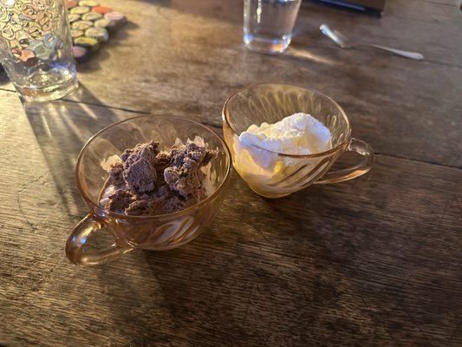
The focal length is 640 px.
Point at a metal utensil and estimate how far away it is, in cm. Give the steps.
Position in the image: (351, 44)
Opposite edges: (319, 28), (422, 58)
Apparent span = sqrt((422 - 319)^2 + (58 - 28)^2) = 107 px
True span ≈ 10.6 cm
Depth = focal length * true span / apparent span = 640 * 10.6 / 107 = 63.4 cm
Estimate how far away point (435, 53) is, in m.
0.630
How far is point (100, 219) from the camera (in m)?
0.357
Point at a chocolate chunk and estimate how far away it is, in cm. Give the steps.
Position in the image: (158, 179)
Opposite edges: (109, 196), (216, 154)
Apparent span = sqrt((216 - 109)^2 + (196 - 154)^2) = 115 px
True span ≈ 6.7 cm
Depth = focal length * true span / apparent span = 640 * 6.7 / 115 = 37.3 cm
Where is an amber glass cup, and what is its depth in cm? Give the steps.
Position in the image: (142, 225)
Opposite edges: (68, 254), (213, 133)
Apparent span = sqrt((213 - 68)^2 + (254 - 133)^2) = 189 px
True span ≈ 11.1 cm
Depth = focal length * true span / apparent span = 640 * 11.1 / 189 = 37.6 cm
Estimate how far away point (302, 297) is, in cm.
37.8
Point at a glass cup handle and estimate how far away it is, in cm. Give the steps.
Position in the image: (81, 241)
Opposite edges: (69, 236), (119, 257)
Apparent span = sqrt((119 - 69)^2 + (257 - 236)^2) = 54 px
True span ≈ 3.0 cm
Depth = focal length * true span / apparent span = 640 * 3.0 / 54 = 35.6 cm
